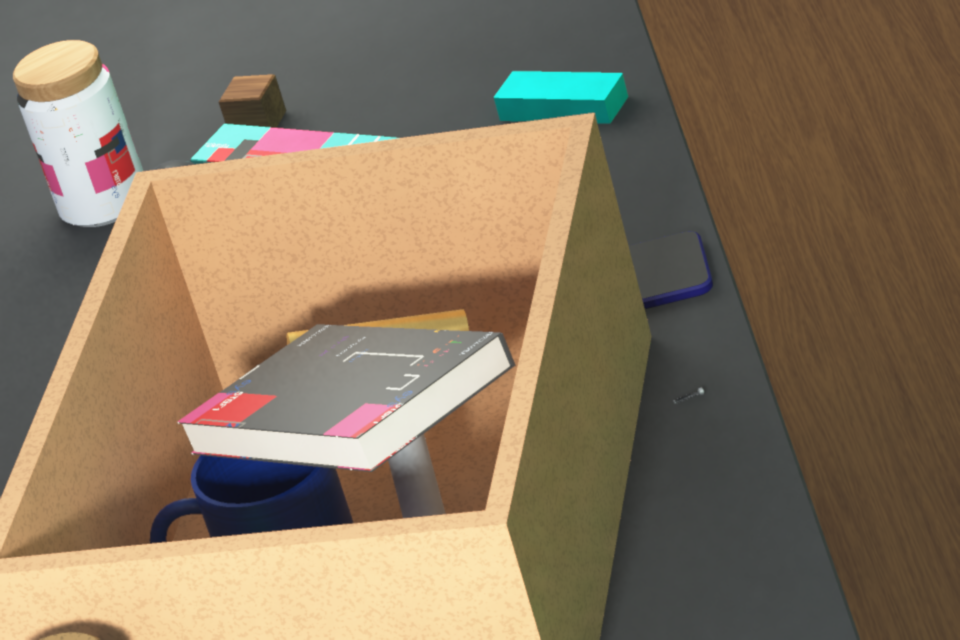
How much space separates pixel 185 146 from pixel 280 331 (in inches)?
14.46

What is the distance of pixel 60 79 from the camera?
231.9 centimetres

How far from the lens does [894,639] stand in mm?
2808

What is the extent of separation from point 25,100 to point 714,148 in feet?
4.353

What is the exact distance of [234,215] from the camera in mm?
2077

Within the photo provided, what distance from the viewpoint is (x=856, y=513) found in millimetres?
2962

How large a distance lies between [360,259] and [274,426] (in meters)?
0.258

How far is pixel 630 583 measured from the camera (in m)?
1.901

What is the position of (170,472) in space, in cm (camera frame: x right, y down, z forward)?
(-19.3, 9.5, 204.6)

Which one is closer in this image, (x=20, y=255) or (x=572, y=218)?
(x=572, y=218)

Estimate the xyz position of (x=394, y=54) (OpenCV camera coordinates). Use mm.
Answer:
(-65, -202, 2495)

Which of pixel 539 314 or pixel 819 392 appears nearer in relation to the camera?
pixel 539 314

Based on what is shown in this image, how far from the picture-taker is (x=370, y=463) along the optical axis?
1.794 m

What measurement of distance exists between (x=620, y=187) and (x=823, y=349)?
0.959 m

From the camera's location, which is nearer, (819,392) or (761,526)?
(761,526)

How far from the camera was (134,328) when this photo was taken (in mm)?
2013

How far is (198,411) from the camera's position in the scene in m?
1.918
